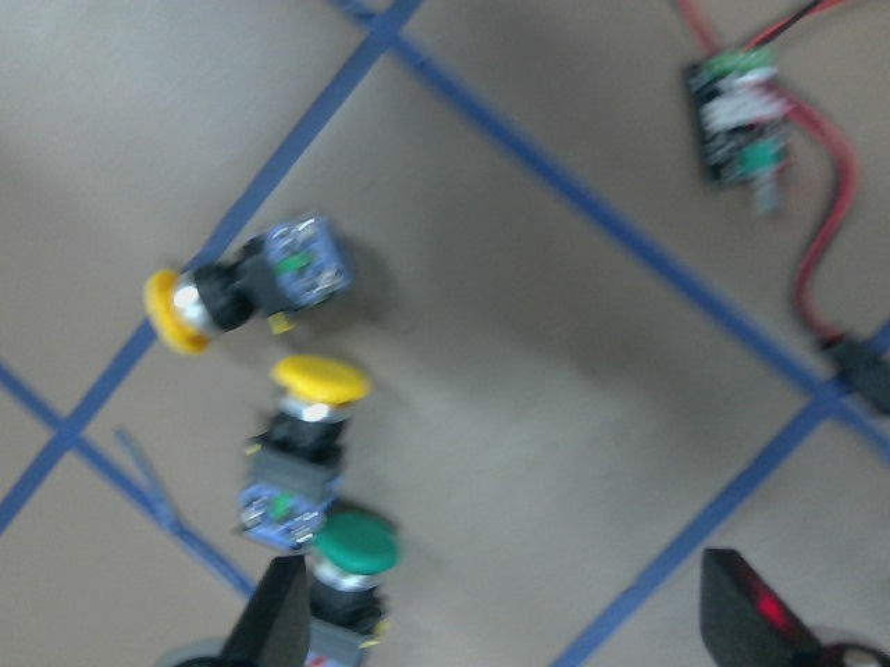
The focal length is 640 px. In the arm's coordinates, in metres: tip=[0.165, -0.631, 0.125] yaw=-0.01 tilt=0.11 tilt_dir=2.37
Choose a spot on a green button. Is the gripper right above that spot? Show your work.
Green button: at (356, 542)
Going straight down, the gripper lands at: (502, 452)
Error right in the image: about -0.065 m
Error up in the image: about -0.037 m
Image right, in the arm's axes = (cos(yaw), sin(yaw)) = (cos(-0.01), sin(-0.01)) = (1.000, -0.010)
Image up, in the arm's axes = (-sin(yaw), cos(yaw)) = (0.010, 1.000)
Move = error right * image right + error up * image up = -0.065 * (1.000, -0.010) + (-0.037) * (0.010, 1.000) = (-0.065, -0.036) m
Goal = tip + move = (0.165, -0.631) + (-0.065, -0.036) = (0.100, -0.667) m
Distance to move = sqrt((-0.065)^2 + (-0.036)^2) = 0.074 m
Lined up (within 0.02 m)? 0.074 >= 0.02, so no
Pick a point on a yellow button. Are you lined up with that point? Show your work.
Yellow button: at (326, 381)
Going straight down, the gripper lands at: (502, 452)
Error right in the image: about -0.074 m
Error up in the image: about 0.035 m
Image right, in the arm's axes = (cos(yaw), sin(yaw)) = (cos(-0.01), sin(-0.01)) = (1.000, -0.010)
Image up, in the arm's axes = (-sin(yaw), cos(yaw)) = (0.010, 1.000)
Move = error right * image right + error up * image up = -0.074 * (1.000, -0.010) + 0.035 * (0.010, 1.000) = (-0.074, 0.036) m
Goal = tip + move = (0.165, -0.631) + (-0.074, 0.036) = (0.091, -0.595) m
Distance to move = sqrt((-0.074)^2 + 0.036^2) = 0.082 m
Lined up (within 0.02 m)? 0.082 >= 0.02, so no
